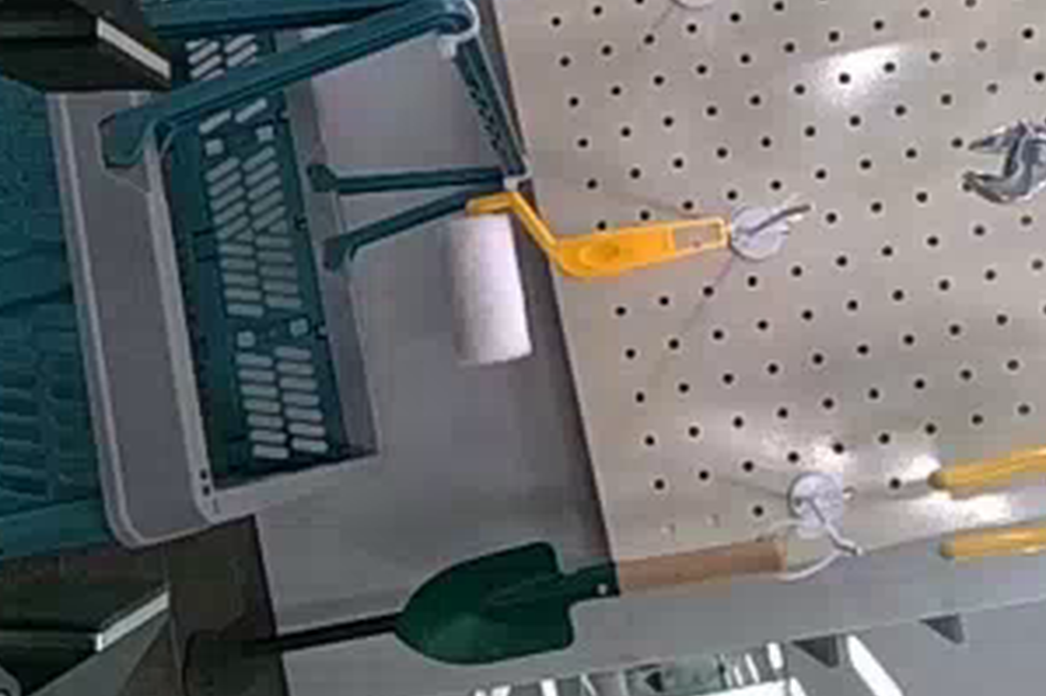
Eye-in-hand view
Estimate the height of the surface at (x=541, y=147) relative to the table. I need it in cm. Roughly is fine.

Its height is 3cm.

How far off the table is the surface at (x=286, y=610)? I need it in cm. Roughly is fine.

It's 0cm up.

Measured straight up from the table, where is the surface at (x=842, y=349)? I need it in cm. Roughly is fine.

Its height is 3cm.

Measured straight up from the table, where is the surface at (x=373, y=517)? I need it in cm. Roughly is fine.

Its height is 0cm.

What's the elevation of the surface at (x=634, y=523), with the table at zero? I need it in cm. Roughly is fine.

Its height is 3cm.

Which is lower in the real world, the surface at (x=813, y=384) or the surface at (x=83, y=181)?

It's the surface at (x=813, y=384).

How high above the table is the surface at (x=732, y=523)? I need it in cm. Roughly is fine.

It's 3cm up.

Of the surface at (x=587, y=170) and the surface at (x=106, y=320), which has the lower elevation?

It's the surface at (x=587, y=170).

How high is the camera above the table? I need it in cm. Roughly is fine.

It's 54cm up.

